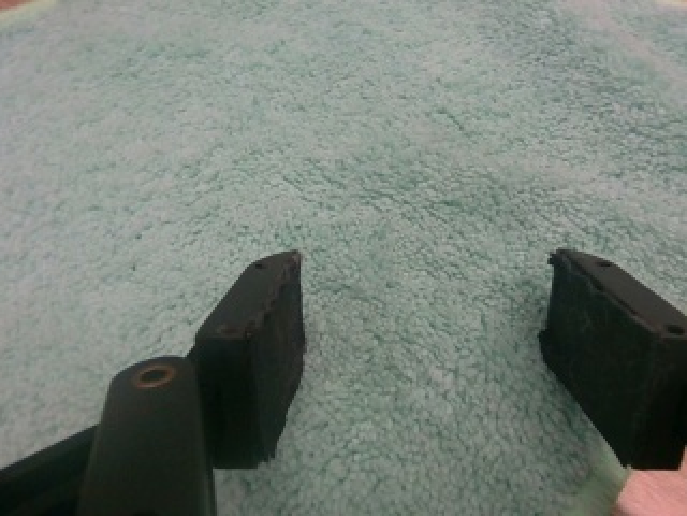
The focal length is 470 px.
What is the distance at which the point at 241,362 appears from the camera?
6.7 cm

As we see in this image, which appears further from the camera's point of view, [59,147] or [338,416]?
[59,147]

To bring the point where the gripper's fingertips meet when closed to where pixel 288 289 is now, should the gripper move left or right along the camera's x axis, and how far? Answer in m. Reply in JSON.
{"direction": "left", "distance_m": 0.029}

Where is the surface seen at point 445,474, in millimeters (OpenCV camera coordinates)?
(21, 44, 94)

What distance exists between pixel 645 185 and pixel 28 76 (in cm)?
20.8

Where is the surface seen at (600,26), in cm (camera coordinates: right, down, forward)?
(9.1, -8.2, 15.7)

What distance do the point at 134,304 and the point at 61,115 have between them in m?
0.083

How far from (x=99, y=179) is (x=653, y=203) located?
0.522ft

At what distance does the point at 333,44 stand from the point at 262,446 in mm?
143

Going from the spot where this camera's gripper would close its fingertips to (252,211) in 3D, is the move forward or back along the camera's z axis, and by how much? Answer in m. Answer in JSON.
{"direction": "forward", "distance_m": 0.022}

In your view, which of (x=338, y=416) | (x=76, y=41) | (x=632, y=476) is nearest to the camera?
(x=632, y=476)

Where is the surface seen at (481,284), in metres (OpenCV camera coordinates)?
(0.032, 0.006, 0.106)

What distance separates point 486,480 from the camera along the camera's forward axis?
0.093 meters

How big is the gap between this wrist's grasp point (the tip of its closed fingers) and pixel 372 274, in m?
0.014

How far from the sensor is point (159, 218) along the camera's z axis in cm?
13.6

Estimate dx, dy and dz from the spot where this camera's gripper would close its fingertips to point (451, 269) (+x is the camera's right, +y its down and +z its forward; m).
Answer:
(0.008, -0.003, 0.005)

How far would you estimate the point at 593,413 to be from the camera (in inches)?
2.93

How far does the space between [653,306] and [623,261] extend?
4.5 cm

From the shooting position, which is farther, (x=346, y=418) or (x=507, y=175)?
(x=507, y=175)

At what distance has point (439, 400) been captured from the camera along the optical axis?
0.102 meters

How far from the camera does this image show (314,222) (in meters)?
0.129

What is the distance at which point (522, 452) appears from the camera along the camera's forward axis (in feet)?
0.309

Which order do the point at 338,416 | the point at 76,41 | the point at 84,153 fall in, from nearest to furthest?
the point at 338,416, the point at 84,153, the point at 76,41

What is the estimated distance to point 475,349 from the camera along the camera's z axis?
10.5 cm

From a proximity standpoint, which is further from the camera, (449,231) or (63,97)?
(63,97)

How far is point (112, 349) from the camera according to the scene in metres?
0.117

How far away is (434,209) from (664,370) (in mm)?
74
